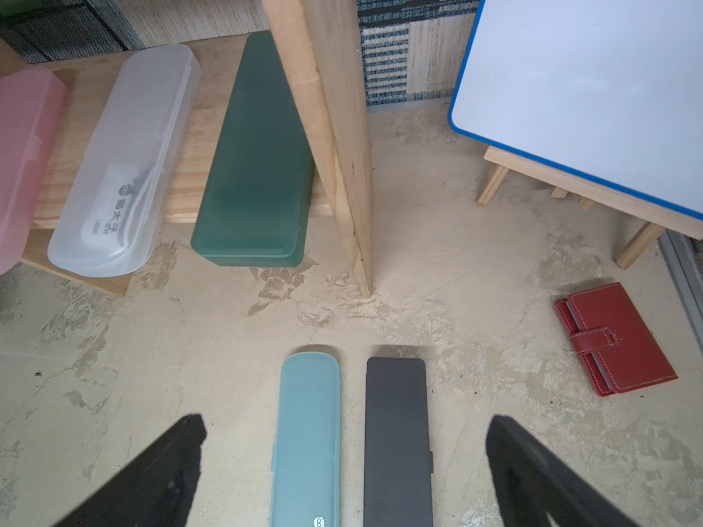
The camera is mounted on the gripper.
**Which object has the larger distance to the gripper's fingertips, the frosted case near (105, 234) or the red wallet?**
red wallet

**Can you tell me which way the gripper should slide sideways to line up with the whiteboard near (630, 91)?**
right

**Does the red wallet need to move down or up in the image so that it reaches the whiteboard near (630, 91)?**
up

